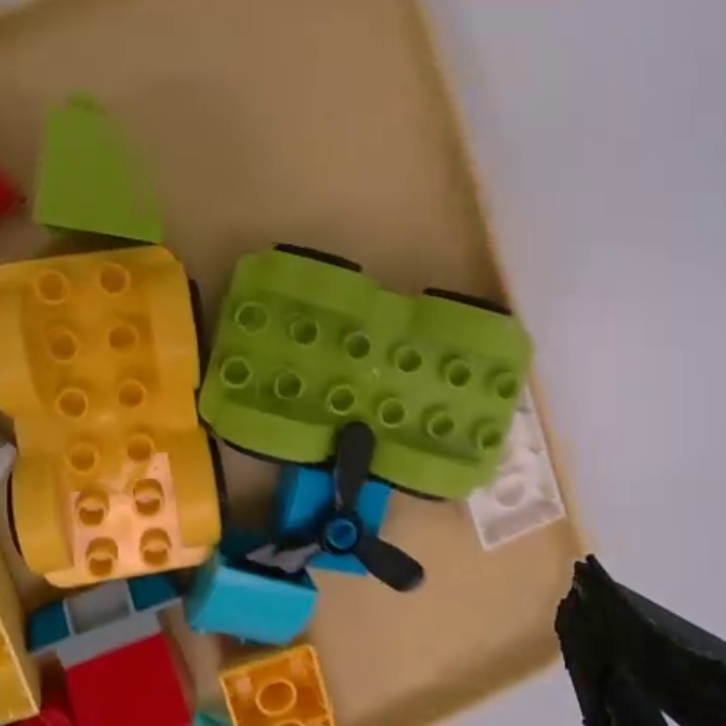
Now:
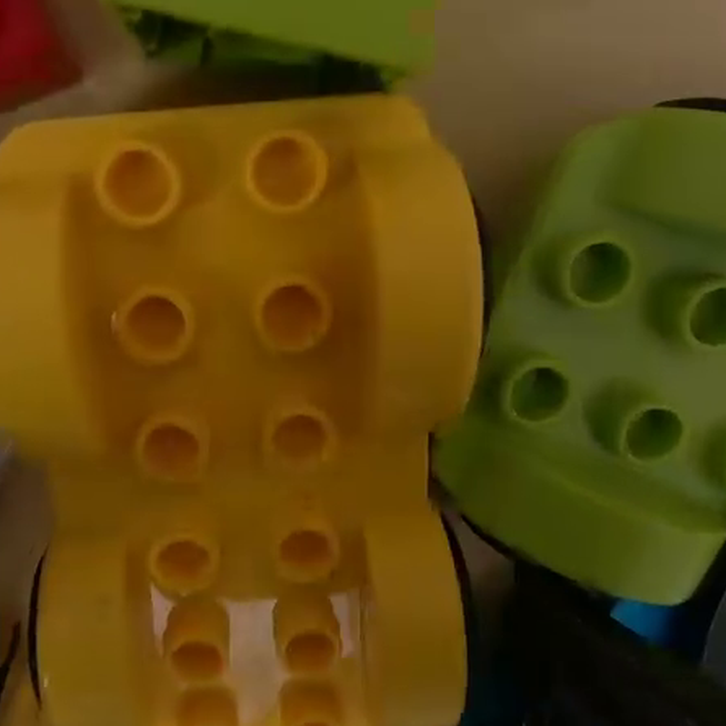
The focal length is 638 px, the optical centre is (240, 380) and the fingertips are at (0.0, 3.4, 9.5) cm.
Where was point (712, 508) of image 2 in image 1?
[323, 416]
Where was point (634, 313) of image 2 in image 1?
[271, 333]
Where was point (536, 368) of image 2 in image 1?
[234, 360]
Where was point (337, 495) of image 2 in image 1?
[158, 424]
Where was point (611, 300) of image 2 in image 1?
[261, 329]
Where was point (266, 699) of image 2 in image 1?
[129, 538]
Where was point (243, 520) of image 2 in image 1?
[115, 438]
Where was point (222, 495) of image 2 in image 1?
[98, 427]
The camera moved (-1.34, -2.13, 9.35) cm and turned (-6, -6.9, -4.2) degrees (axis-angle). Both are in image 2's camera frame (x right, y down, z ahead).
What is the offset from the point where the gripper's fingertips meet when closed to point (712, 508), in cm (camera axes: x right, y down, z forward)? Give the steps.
In image 1: (323, 416)
Lens distortion: small
Without the rotation = (323, 416) rotated by (6, 6.9, 4.2) degrees = (402, 358)
Disparity in x = 402 − 712 = -310 px
Pixels from centre = 402 − 240 = 162 px
Depth = (focal length × move right − pixels from centre × move ahead) / disparity = (638 × (-1.34) − 162 × 9.35) / (-310) = (-854.92 − 1514.7) / (-310) = -2369.62 / (-310) = 7.6 cm
Right of the camera = (x − centre x) × depth / focal length = (712 − 240) × 7.6 / 638 = 5.6 cm
Down from the camera = (y − centre y) × depth / focal length = (508 − 380) × 7.6 / 638 = 1.5 cm
Offset = (right, down, depth) − fingertips = (5.6, 1.5, 7.6) − (0.0, 3.4, 9.5) = (5.6, -1.9, -1.9) cm
Between the fingers? no
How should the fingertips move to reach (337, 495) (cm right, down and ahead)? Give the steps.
In image 1: (158, 424)
Lens distortion: small
Without the rotation = (158, 424) rotated by (6, 6.9, 4.2) degrees = (235, 354)
Disparity in y = 354 − 495 = -141 px
Pixels from centre = 354 − 380 = -26 px
Depth = (focal length × move down − pixels from centre × move ahead) / disparity = (638 × (-2.13) − (-26) × 9.35) / (-141) = (-1358.94 − (-243.1)) / (-141) = -1115.84 / (-141) = 7.9 cm
Right of the camera = (x − centre x) × depth / focal length = (337 − 240) × 7.9 / 638 = 1.2 cm
Down from the camera = (y − centre y) × depth / focal length = (495 − 380) × 7.9 / 638 = 1.4 cm
Offset = (right, down, depth) − fingertips = (1.2, 1.4, 7.9) − (0.0, 3.4, 9.5) = (1.2, -2.0, -1.6) cm
Between the fingers? no
